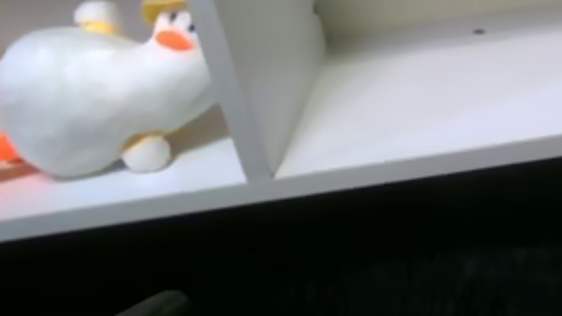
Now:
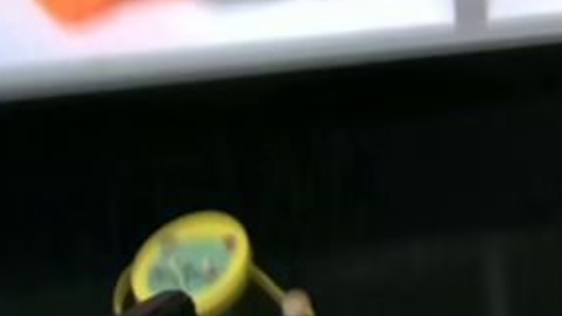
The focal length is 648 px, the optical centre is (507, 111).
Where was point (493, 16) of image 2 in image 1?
[282, 173]
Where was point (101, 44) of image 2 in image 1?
out of view
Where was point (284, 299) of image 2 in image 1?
out of view
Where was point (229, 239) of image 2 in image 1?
out of view
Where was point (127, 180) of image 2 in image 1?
out of view
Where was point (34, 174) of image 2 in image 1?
out of view
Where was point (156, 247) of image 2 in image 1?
out of view
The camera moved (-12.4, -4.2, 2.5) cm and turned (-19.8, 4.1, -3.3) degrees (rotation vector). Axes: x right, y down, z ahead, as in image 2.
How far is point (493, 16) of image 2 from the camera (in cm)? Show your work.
Match in image 1: (282, 173)
Lens distortion: small
Without the rotation = (282, 173) rotated by (19.8, -4.1, 3.3) degrees = (223, -72)
Disparity in x = 223 − 493 = -270 px
Pixels from centre = 223 − 507 = -284 px
Depth = (focal length × move right − pixels from centre × move ahead) / disparity = (648 × (-12.4) − (-284) × 2.5) / (-270) = (-8035.2 − (-710)) / (-270) = -7325.2 / (-270) = 27.1 cm
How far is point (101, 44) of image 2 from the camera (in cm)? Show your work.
Match in image 1: out of view, so can't triangulate
Depth ≈ 25.9 cm
